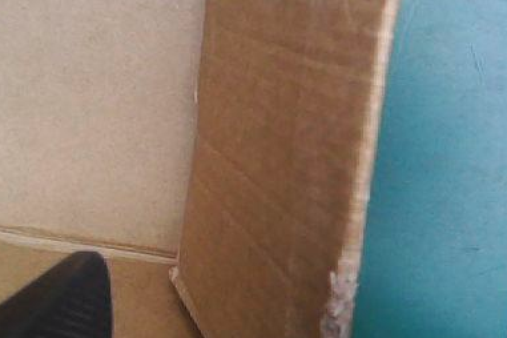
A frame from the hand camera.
The axial distance from the jaws to the box at x=53, y=127 is 11.6 cm.
With the gripper as reference, the box at x=53, y=127 sits to the left.
